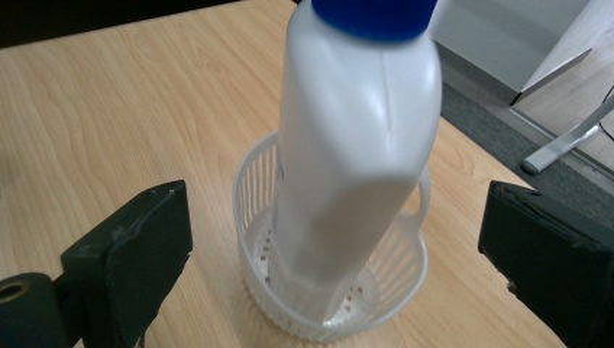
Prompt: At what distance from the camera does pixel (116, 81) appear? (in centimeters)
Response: 38.1 cm

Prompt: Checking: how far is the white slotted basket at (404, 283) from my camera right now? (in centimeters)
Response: 18.4 cm

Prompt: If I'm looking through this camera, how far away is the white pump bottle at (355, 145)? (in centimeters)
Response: 8.4 cm

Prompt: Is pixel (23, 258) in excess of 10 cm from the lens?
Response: Yep

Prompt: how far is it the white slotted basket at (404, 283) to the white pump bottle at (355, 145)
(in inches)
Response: 5.2 in

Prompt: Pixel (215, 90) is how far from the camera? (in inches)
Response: 15.2 in

